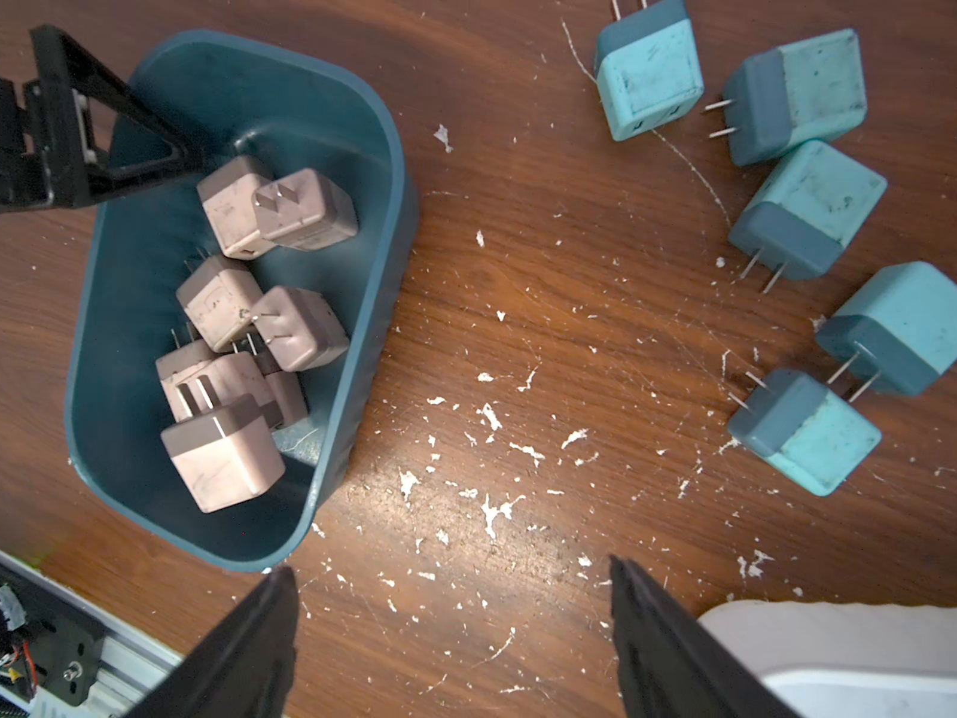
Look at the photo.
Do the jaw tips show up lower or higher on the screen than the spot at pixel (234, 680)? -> higher
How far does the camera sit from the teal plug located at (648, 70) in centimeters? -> 19.4 cm
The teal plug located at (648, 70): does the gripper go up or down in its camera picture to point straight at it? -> up
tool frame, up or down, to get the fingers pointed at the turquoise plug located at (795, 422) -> down
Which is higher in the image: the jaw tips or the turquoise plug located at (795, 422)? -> the turquoise plug located at (795, 422)
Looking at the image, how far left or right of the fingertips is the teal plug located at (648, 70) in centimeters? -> right 9.8 cm
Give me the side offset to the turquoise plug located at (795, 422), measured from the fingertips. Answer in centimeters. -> right 16.9 cm
